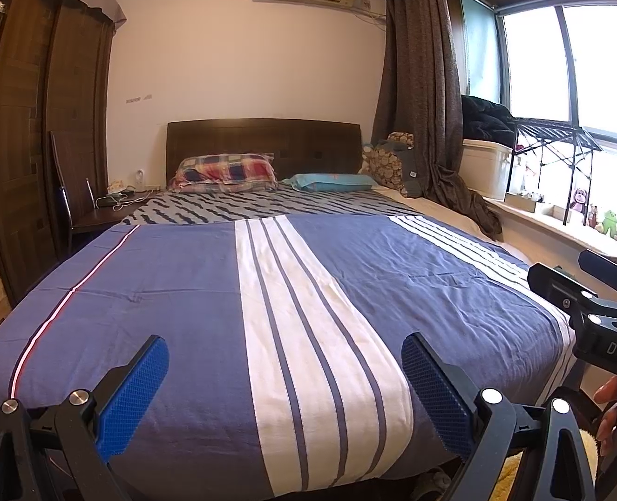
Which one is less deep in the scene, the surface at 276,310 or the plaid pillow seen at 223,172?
I'd say the surface at 276,310.
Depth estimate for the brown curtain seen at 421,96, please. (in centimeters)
It's about 153.8 centimeters away.
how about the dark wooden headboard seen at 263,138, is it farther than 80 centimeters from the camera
Yes
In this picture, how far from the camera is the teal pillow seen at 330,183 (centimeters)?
174.8 centimeters.
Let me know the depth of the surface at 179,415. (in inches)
Looks like 10.6 inches.
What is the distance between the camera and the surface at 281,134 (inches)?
About 77.5 inches.
